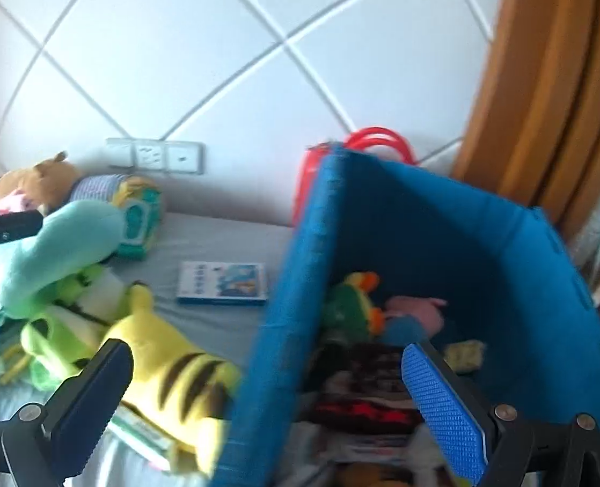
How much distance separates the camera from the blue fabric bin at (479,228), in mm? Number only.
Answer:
509
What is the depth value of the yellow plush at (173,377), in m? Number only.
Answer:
0.359
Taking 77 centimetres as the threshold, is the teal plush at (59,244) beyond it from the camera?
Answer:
no
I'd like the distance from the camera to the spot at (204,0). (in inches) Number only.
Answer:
21.2
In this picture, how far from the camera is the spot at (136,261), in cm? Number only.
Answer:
64.4
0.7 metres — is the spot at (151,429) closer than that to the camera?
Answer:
yes
